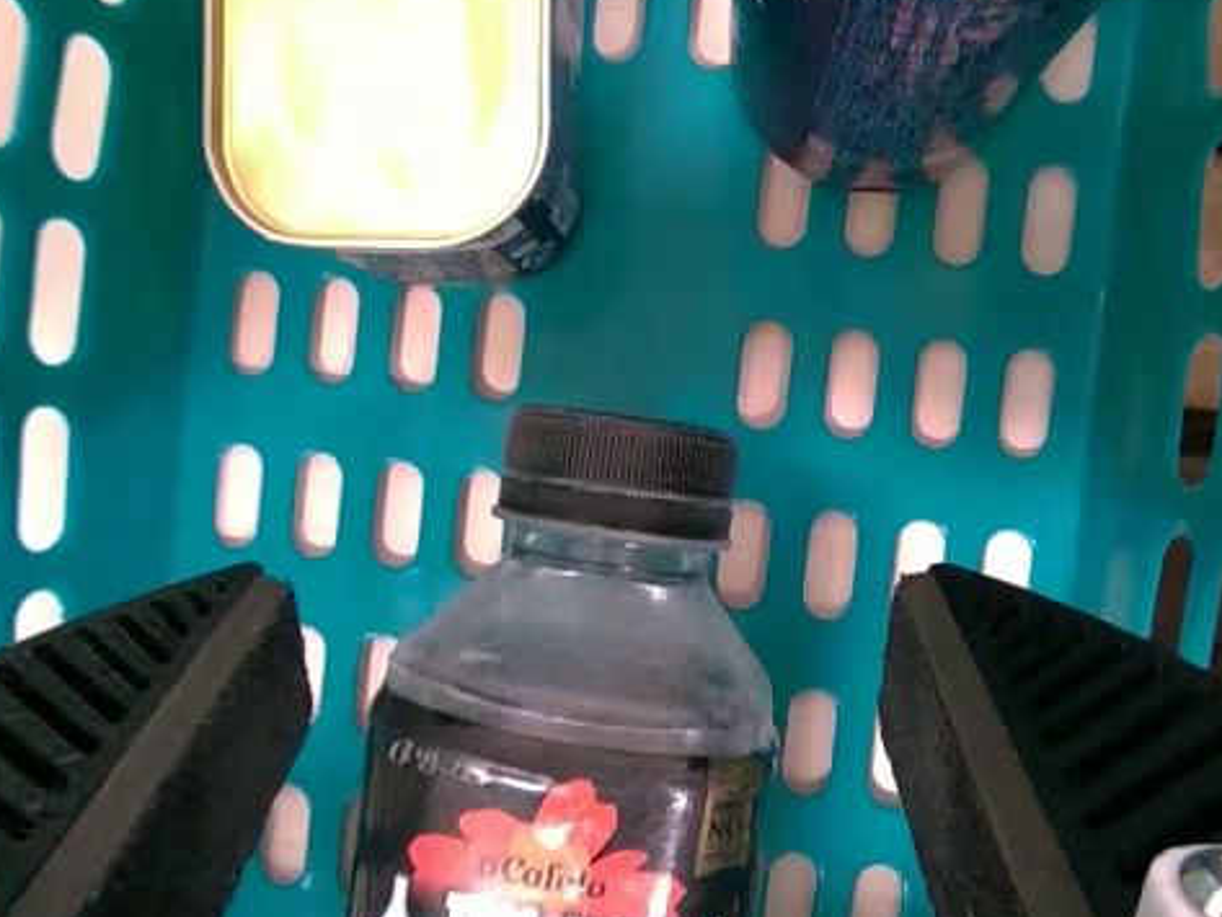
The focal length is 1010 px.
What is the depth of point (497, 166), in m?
0.160
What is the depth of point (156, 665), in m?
0.098
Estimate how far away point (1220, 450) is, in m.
0.163
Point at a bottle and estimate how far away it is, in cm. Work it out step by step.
Location: (551, 895)
Opposite edges: (365, 763), (757, 810)
Span in pixels = √((757 - 365)² + (810 - 763)²) = 395 px
Physical span ≈ 6.0 cm
Depth = focal length × physical span / span in pixels = 1010 × 6.0 / 395 = 15.3 cm
